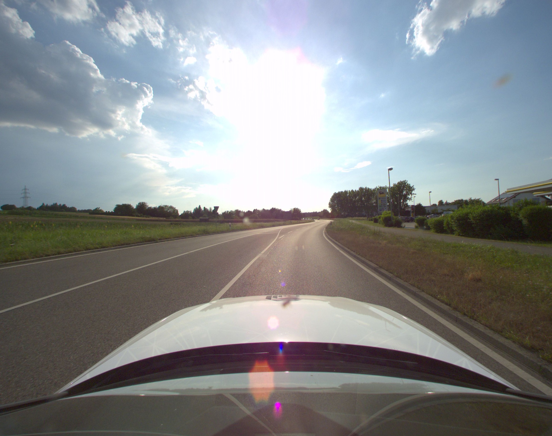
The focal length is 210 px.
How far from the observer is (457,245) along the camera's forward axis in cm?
855

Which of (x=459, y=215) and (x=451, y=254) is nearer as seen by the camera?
(x=451, y=254)

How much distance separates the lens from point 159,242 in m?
13.6

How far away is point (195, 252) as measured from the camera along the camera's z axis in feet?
31.1

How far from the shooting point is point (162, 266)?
6.55 m

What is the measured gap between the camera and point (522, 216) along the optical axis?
10237 millimetres

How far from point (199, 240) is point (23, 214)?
229 ft

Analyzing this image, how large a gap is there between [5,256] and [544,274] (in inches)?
550

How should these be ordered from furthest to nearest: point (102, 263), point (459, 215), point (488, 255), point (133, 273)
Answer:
point (459, 215), point (102, 263), point (488, 255), point (133, 273)

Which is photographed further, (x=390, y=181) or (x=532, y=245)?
(x=390, y=181)

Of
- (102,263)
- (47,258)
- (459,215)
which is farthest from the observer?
(459,215)

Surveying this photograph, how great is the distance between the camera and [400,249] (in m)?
8.12

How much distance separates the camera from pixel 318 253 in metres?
8.96

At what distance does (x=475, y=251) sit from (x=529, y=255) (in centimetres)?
123

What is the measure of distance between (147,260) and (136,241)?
6100 millimetres

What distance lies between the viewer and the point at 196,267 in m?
6.51

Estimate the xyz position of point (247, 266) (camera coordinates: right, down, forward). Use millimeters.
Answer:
(-1064, 1585, 6740)

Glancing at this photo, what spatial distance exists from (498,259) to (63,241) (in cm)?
1676

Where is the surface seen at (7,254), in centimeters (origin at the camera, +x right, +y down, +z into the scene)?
(-864, 119, 656)

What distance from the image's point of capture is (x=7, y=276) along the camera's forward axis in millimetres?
5522

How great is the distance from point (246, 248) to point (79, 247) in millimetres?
7373

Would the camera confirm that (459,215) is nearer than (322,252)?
No

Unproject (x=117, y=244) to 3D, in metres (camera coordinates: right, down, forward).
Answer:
(-8.62, 1.47, 10.98)
